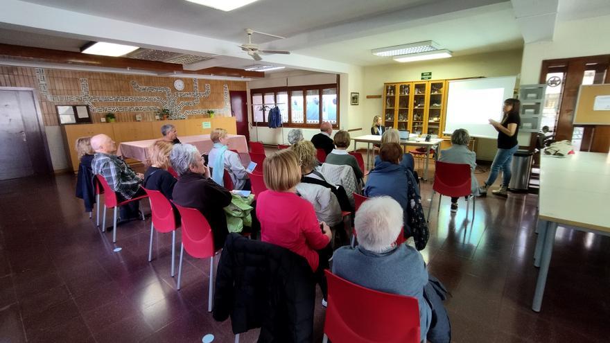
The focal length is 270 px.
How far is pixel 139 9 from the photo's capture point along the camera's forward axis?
10.8ft

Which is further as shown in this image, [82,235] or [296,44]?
[296,44]

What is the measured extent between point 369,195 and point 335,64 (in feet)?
19.4

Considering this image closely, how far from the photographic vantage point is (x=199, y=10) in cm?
339

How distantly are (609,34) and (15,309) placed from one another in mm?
7570

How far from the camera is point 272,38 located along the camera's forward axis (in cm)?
488

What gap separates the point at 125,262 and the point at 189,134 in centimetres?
639

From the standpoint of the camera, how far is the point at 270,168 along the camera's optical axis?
61.2 inches

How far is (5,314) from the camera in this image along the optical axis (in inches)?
80.6

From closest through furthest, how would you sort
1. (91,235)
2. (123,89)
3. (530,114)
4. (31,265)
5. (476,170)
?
(31,265), (91,235), (530,114), (476,170), (123,89)

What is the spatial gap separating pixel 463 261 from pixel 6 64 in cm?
907

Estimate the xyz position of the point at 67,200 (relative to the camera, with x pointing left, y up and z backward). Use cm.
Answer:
(403, -49, -464)

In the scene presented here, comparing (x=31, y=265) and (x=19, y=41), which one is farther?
(x=19, y=41)

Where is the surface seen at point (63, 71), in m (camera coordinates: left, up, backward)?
(5.89, 2.45, -6.66)

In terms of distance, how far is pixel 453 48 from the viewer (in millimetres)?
5848

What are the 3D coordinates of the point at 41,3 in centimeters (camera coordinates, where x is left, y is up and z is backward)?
(295, 189, -307)

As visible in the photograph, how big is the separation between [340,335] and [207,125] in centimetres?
858

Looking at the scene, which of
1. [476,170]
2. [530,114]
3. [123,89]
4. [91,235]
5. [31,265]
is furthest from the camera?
[123,89]

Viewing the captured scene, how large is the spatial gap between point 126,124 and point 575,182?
875 centimetres

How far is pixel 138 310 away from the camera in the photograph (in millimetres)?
2043

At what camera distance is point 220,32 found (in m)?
4.38

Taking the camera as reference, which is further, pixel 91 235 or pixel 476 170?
pixel 476 170

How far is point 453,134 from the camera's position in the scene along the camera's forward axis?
355 centimetres
